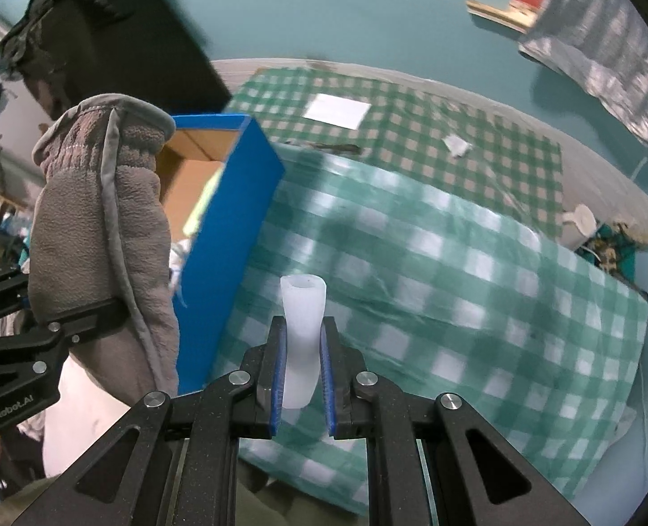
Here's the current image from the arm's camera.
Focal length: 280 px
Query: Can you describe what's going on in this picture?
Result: A black gripper holds a translucent white tube above a surface with green and white checked coverings, with a blue box and a grey fuzzy mitten-like item to the left.
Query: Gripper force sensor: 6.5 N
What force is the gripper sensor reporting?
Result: 6.5 N
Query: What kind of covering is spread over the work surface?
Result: A green and white checked cloth
Query: Is the spot at column 533, row 170 farther from the camera than the spot at column 89, row 142, or is it the other way around?
Result: The spot at column 533, row 170
Query: What's the distance between the tabletop seen at column 472, row 271 and the box seen at column 234, row 217, in inches?
Result: 10.2 in
Query: How far does the mitten seen at column 100, row 217 sit from the white tube seen at column 302, row 320, in inches?
Result: 4.3 in
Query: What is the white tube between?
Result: The two gripper jaws
